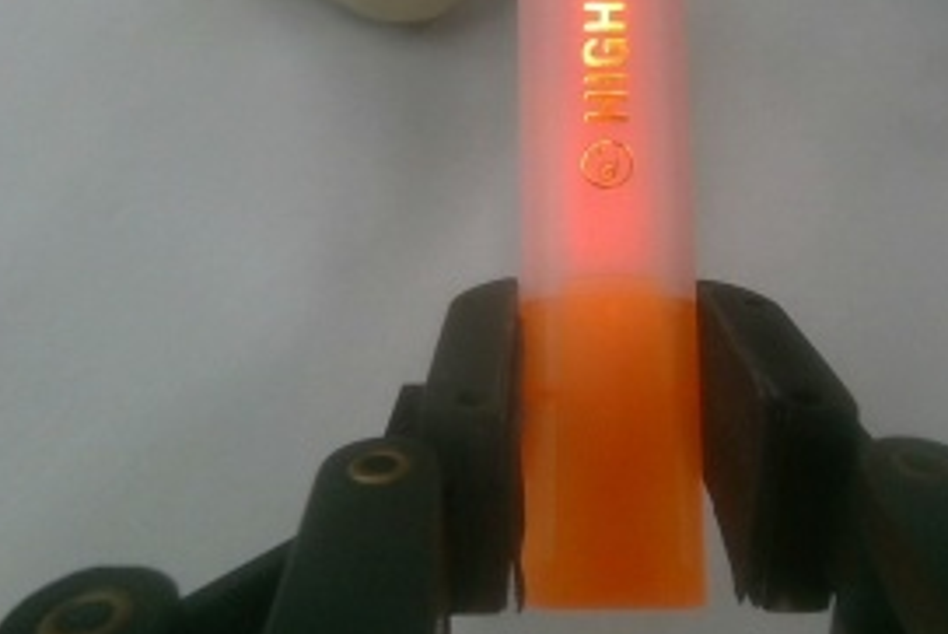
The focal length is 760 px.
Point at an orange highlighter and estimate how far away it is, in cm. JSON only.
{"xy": [610, 387], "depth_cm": 8.1}
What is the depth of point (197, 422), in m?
0.147
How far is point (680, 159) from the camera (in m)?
0.087
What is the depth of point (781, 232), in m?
0.168
